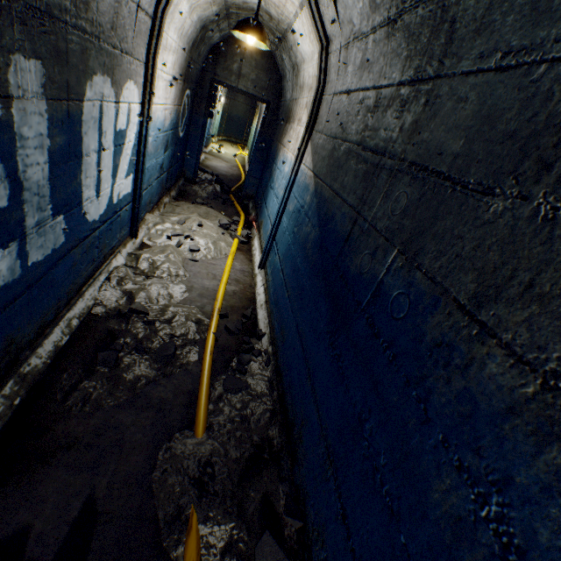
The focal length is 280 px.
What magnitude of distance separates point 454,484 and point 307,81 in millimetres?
4218

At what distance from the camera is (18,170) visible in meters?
1.33

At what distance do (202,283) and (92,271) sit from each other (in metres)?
1.14

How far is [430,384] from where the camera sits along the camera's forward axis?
3.01 feet

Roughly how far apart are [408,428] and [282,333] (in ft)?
5.10

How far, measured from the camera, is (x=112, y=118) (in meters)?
2.18

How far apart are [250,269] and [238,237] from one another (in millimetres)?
876

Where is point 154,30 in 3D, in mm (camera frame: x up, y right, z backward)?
(2199, -1105, -2465)

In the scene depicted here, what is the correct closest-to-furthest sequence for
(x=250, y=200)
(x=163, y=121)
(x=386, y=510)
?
(x=386, y=510), (x=163, y=121), (x=250, y=200)

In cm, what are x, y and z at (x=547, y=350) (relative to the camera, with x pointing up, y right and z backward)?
(-16, 61, -64)

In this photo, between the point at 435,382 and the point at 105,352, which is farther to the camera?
the point at 105,352

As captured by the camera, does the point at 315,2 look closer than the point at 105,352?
No

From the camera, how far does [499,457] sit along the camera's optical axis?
0.69 m

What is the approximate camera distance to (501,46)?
36.1 inches

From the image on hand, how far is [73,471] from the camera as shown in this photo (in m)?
1.49

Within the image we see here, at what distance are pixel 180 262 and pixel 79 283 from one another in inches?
50.8

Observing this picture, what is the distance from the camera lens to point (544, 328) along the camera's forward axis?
2.16 feet

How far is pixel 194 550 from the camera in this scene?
134 cm

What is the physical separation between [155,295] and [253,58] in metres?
5.26

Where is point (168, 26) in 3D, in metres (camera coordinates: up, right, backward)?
(2.61, -1.15, -2.89)

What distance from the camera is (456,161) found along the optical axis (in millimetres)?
1028

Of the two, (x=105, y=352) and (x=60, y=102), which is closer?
(x=60, y=102)

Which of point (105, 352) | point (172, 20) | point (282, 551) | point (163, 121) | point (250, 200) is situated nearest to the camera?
point (282, 551)
